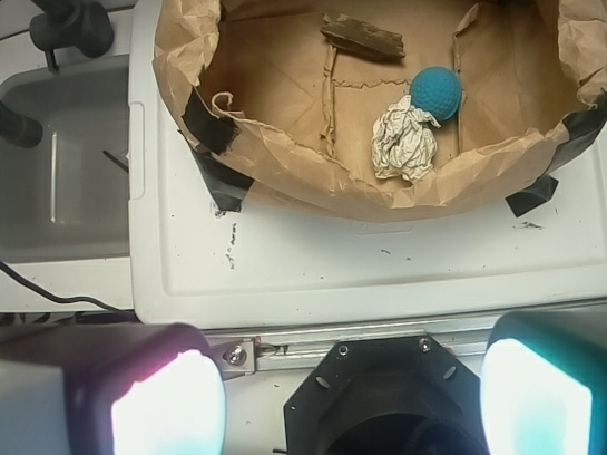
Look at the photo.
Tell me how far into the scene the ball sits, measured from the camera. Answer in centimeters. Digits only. 26.1
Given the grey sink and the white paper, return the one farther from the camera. grey sink
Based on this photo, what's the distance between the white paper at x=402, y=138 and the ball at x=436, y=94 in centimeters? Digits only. 4.0
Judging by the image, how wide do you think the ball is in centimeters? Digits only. 3.8
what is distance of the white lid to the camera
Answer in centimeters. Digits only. 28.4
